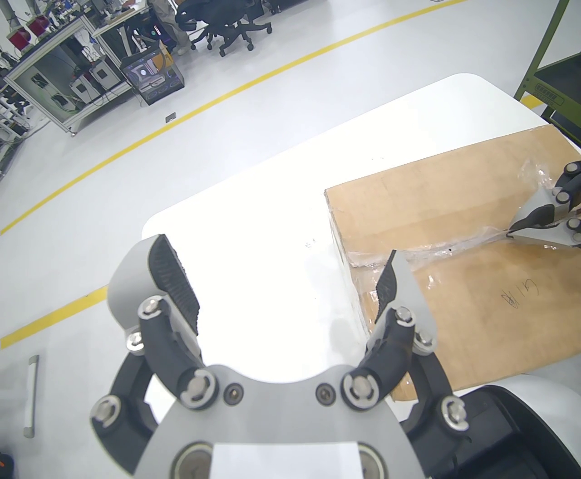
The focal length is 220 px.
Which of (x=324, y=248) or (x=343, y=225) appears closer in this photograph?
(x=343, y=225)

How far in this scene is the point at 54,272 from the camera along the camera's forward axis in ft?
5.137

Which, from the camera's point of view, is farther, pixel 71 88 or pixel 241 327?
pixel 71 88

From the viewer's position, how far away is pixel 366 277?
0.229 meters

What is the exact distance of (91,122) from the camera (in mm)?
2607

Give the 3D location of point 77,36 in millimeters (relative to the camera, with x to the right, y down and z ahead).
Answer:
(-2516, -2514, 2296)

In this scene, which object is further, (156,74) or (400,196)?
(156,74)

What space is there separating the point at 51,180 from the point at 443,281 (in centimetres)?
350.0

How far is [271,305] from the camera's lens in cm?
41.2

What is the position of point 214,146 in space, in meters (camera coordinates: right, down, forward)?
(-0.540, -0.757, 1.710)

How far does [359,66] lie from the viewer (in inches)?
67.89

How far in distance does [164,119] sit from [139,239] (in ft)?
4.566

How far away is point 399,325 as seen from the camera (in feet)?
0.270

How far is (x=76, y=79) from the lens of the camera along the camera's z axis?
2216 mm

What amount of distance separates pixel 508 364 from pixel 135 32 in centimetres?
359.8

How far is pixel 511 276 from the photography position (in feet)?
0.633

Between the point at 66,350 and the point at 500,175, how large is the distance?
2.005m

